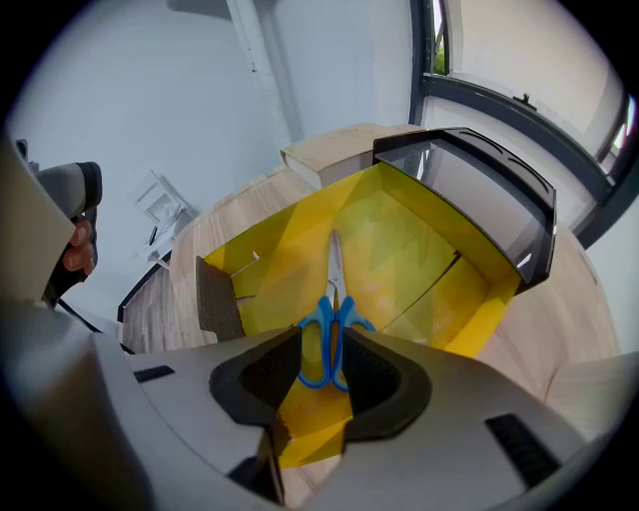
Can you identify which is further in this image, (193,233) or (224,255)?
(193,233)

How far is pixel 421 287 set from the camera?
12.9 cm

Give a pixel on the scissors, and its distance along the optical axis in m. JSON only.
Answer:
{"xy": [332, 298], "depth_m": 0.135}

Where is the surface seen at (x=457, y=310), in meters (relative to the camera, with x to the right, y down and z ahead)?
(0.129, 0.053, 0.109)

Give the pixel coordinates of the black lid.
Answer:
[480, 190]

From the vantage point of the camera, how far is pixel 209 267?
143 mm

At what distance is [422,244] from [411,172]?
0.258 feet

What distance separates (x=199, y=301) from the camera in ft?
0.345

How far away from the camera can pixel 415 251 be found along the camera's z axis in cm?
14.8

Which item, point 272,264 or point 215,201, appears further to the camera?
point 215,201

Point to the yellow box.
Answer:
(469, 290)

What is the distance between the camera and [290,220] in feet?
0.545

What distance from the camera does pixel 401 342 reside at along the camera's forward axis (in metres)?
0.071

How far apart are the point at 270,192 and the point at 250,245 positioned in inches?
5.88

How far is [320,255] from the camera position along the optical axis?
168mm

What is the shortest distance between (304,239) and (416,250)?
130 millimetres

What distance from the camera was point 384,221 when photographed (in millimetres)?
175

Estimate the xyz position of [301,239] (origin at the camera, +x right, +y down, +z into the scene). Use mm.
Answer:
(-25, -19, 184)

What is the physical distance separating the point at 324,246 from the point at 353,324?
0.297 feet
